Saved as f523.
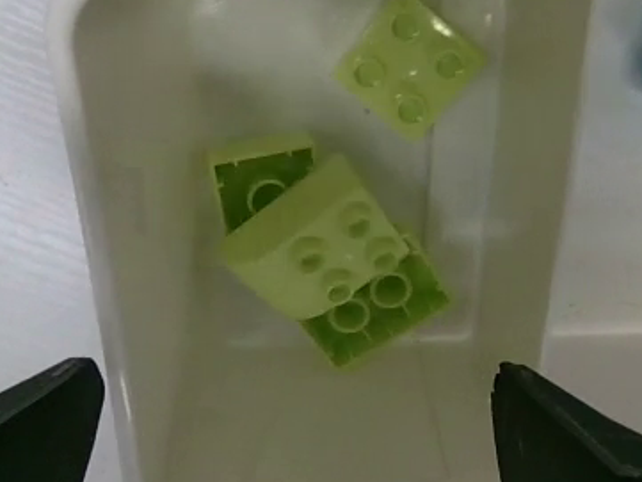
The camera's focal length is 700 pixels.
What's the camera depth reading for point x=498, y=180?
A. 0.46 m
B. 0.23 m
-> B
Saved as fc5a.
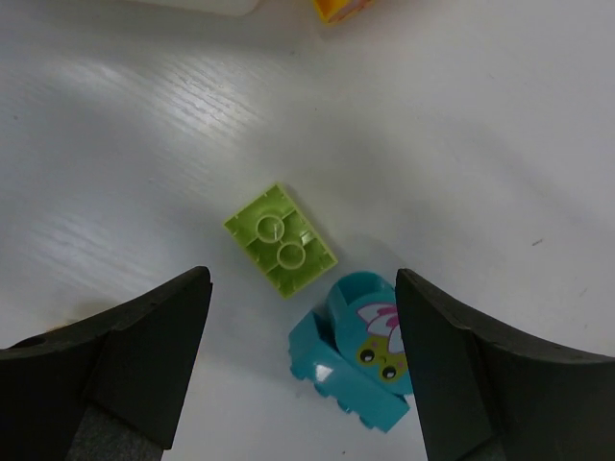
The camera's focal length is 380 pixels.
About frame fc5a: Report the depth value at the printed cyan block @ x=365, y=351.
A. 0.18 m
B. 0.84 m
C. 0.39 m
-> A
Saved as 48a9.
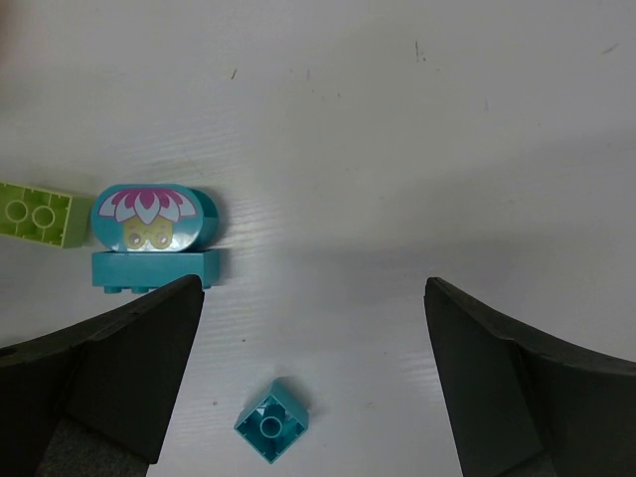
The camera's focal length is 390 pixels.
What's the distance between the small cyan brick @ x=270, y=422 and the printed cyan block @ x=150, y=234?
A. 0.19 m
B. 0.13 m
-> B
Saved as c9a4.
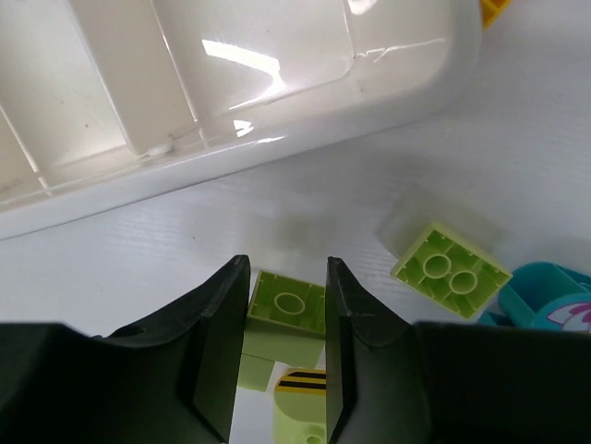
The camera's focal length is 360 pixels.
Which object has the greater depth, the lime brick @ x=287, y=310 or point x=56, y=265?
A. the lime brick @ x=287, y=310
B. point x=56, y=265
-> B
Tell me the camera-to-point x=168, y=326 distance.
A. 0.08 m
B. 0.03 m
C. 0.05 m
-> A
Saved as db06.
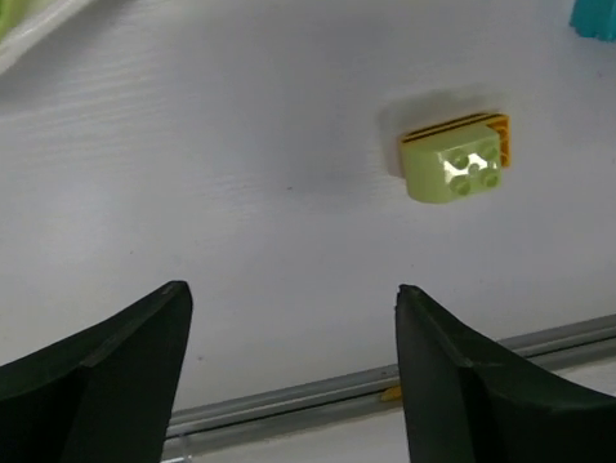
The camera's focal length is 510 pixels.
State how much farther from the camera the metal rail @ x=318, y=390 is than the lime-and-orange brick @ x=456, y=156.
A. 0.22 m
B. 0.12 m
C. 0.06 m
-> B
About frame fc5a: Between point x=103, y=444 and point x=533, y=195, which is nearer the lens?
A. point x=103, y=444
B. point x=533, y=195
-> A
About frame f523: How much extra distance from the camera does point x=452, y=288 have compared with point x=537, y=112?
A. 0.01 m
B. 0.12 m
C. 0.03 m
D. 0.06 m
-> D
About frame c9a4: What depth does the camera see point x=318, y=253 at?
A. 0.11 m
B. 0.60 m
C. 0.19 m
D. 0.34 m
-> C
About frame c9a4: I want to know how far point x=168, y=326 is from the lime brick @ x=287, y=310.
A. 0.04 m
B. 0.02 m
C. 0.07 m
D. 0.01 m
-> C
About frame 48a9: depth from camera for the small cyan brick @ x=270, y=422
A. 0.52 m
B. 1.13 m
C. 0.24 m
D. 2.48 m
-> C
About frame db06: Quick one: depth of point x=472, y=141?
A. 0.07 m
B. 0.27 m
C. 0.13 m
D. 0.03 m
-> B
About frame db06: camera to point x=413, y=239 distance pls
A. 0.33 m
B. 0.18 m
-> A
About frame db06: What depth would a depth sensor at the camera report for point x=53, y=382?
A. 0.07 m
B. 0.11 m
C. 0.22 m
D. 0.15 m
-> A
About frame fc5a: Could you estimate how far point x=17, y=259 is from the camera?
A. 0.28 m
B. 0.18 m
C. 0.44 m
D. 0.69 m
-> B
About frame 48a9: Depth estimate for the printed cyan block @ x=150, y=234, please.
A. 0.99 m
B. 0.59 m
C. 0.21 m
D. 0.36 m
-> C
